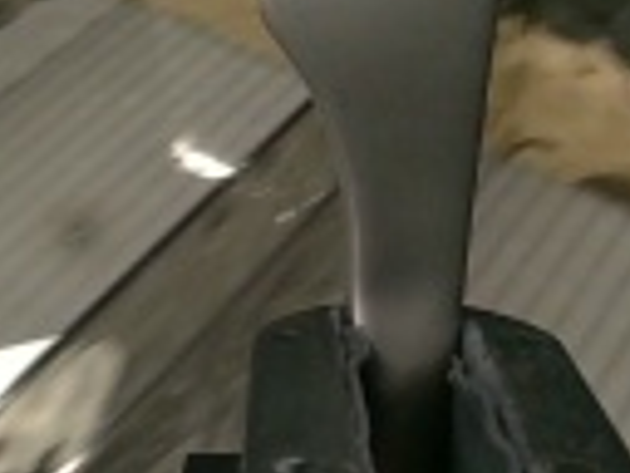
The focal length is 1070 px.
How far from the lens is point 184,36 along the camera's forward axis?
43.1 cm

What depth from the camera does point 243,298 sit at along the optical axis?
0.25m

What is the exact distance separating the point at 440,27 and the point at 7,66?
14.17 inches

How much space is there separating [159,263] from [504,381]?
0.581ft

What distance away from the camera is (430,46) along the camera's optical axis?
3.33 inches

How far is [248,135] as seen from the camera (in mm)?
390

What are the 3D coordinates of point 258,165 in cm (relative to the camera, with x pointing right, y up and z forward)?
(-1.5, 1.8, 27.7)

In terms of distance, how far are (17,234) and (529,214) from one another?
6.77 inches

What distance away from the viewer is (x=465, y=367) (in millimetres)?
90

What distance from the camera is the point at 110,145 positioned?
38.8 cm

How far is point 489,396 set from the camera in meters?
0.08

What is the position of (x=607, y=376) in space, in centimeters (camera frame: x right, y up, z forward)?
(8.7, -4.2, 31.8)

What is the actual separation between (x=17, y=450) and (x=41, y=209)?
0.485 ft

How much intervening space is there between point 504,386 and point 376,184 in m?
0.02

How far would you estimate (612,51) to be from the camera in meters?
0.35

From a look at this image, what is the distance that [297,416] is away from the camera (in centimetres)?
8.0

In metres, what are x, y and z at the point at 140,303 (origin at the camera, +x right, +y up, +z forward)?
(-0.041, -0.016, 0.252)
